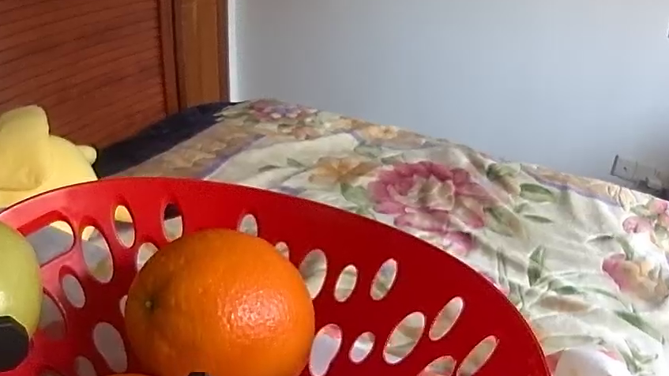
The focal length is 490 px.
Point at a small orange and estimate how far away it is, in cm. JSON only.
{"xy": [217, 306], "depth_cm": 17.2}
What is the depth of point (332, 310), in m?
0.241
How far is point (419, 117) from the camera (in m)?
1.950
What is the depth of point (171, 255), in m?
0.182
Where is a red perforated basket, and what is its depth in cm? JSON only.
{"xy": [406, 317], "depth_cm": 21.7}
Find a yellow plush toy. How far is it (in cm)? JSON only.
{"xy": [20, 159], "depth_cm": 57.1}
